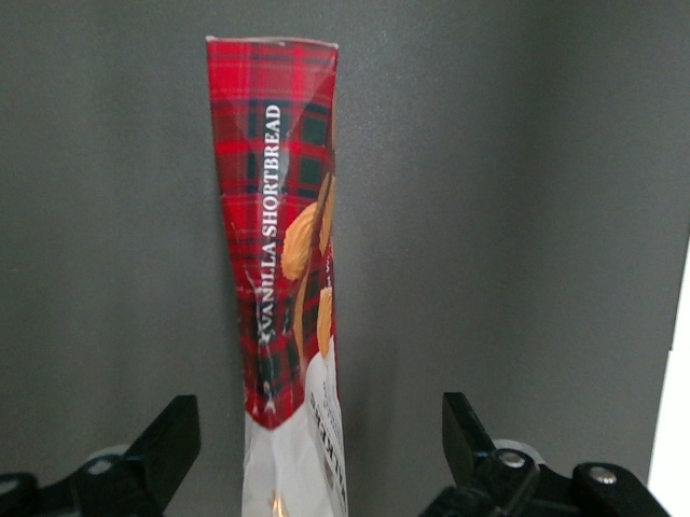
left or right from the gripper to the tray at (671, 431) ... right
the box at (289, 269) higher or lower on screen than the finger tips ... higher
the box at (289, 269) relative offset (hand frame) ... left by 0.6cm / up by 5.5cm / back by 2.4cm
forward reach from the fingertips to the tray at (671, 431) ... 10.5cm
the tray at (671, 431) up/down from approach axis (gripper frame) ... down by 7.9cm
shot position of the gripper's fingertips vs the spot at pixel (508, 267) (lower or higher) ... lower
